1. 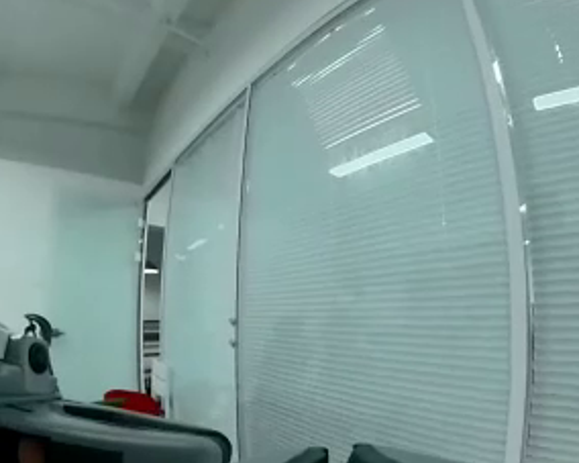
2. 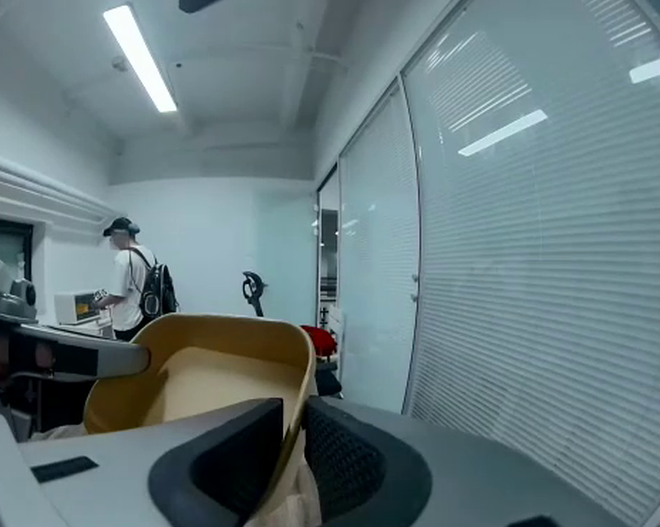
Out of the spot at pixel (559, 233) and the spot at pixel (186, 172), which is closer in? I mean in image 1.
the spot at pixel (559, 233)
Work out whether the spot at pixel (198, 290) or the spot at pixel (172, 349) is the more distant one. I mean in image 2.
the spot at pixel (198, 290)
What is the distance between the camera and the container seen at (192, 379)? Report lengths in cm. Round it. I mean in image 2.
13 cm
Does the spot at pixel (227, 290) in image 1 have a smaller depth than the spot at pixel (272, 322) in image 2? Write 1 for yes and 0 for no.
0
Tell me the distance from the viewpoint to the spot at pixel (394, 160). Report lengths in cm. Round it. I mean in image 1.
80 cm
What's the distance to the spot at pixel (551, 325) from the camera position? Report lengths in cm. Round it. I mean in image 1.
43 cm
